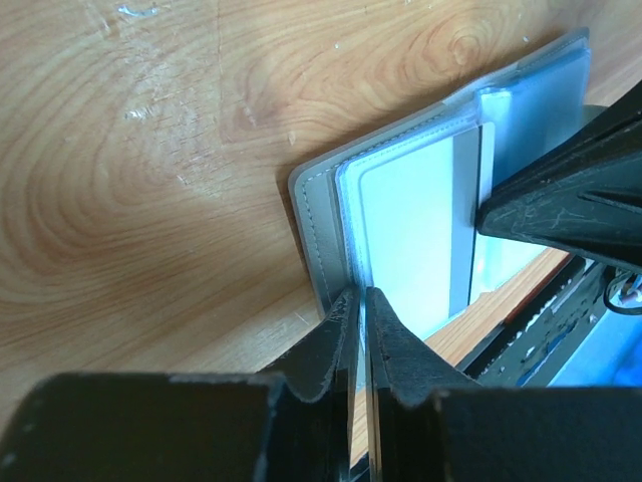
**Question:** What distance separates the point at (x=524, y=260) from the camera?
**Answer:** 20 cm

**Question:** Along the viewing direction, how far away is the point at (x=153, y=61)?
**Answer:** 9 cm

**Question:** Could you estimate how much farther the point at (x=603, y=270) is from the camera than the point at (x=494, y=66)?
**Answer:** 21 cm

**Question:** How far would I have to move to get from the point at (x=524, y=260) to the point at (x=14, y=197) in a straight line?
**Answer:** 19 cm

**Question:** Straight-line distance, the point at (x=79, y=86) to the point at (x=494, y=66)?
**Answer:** 14 cm

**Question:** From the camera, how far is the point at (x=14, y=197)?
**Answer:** 9 cm

